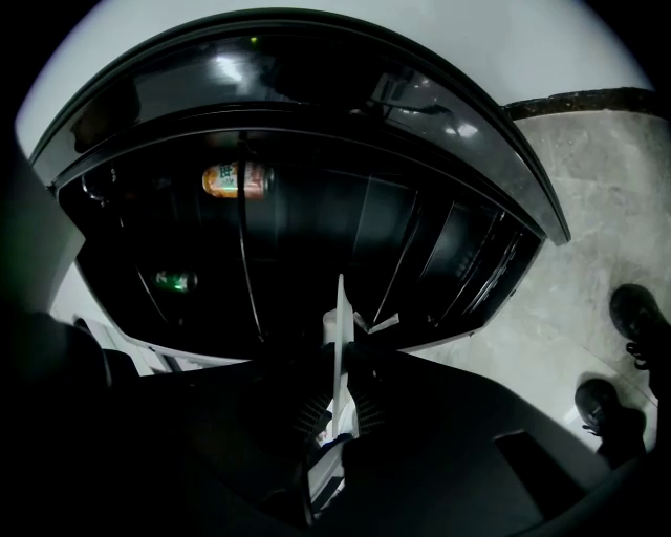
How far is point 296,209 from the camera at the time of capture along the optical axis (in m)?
0.355

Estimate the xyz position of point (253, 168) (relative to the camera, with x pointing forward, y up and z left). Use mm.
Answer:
(206, 157, 141)

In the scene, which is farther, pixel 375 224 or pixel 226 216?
pixel 375 224

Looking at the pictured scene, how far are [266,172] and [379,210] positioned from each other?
0.984 ft

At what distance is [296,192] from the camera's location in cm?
33.7

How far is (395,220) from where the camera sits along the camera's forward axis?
449 mm

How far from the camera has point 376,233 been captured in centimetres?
45.5

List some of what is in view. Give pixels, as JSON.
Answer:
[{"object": "plate", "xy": [340, 335]}]

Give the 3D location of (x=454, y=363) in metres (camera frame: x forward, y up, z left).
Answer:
(0.539, -0.411, -0.479)

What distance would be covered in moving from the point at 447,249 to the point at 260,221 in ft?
1.639

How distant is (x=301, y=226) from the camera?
1.243 ft

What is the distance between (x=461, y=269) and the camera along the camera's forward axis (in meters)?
0.464

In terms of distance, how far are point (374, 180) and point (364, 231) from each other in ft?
0.455

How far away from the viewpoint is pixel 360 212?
409mm

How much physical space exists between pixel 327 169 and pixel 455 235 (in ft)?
1.232

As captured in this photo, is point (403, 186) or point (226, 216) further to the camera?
point (403, 186)

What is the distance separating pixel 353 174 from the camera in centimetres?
35.4
